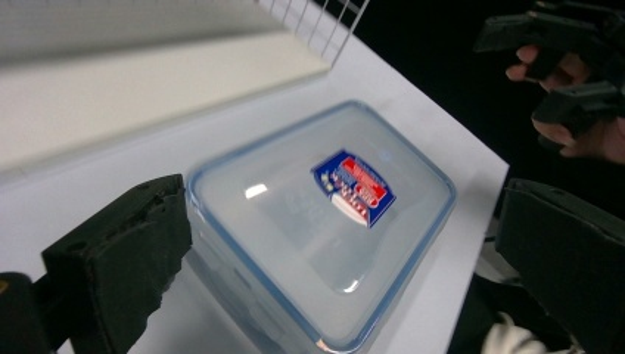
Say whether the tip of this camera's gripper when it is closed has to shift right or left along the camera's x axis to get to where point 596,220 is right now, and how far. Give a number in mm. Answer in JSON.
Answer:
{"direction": "right", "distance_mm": 50}

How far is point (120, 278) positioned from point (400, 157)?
22.4 cm

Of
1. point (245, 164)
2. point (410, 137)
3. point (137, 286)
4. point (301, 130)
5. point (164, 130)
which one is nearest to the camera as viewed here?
point (137, 286)

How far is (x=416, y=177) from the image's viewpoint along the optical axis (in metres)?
0.247

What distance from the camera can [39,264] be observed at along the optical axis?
0.167 m

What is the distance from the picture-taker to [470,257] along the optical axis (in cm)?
32.3

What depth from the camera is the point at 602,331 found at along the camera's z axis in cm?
6.4

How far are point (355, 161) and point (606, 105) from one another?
0.161 m

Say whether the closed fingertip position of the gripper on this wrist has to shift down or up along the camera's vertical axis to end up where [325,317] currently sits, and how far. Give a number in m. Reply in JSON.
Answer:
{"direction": "down", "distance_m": 0.058}

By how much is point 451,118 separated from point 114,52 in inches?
18.47

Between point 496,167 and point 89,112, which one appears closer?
point 89,112

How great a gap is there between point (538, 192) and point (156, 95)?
0.887ft

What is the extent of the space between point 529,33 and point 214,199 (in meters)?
0.267

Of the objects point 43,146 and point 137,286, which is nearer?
point 137,286

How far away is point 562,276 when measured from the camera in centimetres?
7.2

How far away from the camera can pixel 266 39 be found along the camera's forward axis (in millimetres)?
393

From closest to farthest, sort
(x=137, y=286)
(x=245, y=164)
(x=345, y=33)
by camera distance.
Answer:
(x=137, y=286) < (x=245, y=164) < (x=345, y=33)

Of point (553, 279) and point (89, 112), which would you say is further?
point (89, 112)

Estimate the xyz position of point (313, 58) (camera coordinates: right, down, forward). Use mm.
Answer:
(1, -154, 415)

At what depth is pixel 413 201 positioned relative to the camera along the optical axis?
22.7 cm

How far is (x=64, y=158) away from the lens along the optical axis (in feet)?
0.674

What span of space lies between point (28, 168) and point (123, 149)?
0.177 feet

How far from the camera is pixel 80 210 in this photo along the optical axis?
19.3 centimetres

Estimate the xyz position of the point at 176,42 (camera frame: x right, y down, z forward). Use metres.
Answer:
(-0.135, -0.134, 0.316)

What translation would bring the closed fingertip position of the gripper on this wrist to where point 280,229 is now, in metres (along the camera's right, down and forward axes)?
(-0.026, 0.019, 0.051)

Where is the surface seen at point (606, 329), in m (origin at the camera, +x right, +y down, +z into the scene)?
(0.059, 0.030, 0.064)

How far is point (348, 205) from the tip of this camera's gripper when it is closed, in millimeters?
81
